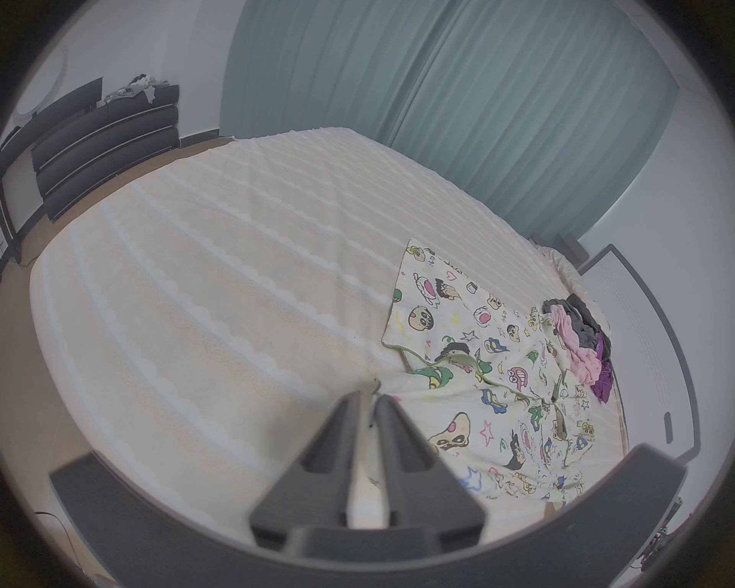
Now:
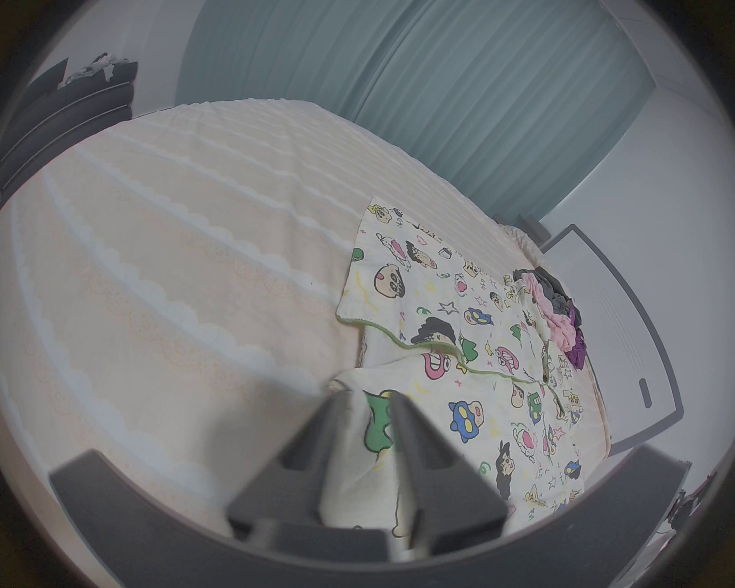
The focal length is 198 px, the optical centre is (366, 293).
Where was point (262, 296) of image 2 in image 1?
[320, 349]
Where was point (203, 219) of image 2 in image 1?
[271, 282]
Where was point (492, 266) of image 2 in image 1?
[518, 299]
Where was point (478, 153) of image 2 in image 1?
[514, 172]
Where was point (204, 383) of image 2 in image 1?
[283, 408]
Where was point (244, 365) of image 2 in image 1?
[309, 397]
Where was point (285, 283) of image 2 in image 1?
[336, 338]
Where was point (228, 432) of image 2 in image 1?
[297, 439]
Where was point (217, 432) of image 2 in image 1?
[290, 439]
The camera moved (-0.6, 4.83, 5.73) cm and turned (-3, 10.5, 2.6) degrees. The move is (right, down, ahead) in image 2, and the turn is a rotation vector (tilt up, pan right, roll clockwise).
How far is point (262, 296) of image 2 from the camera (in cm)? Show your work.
Same point in image 1: (320, 349)
Lens distortion: small
With the camera's turn undone = (320, 349) rotated by (3, -10.5, -2.6) degrees = (283, 344)
Shift in y = 344 - 296 = 48 px
Pixels from centre = 344 - 293 = 51 px
Depth = (focal length * move down - pixels from centre * move ahead) / shift = (198 * 4.83 - 51 * 5.73) / 48 = (956.34 - 292.23) / 48 = 664.11 / 48 = 13.8 cm
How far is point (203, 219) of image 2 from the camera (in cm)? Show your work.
Same point in image 1: (271, 282)
Lens distortion: too large to triangulate
Estimated depth: about 14.0 cm
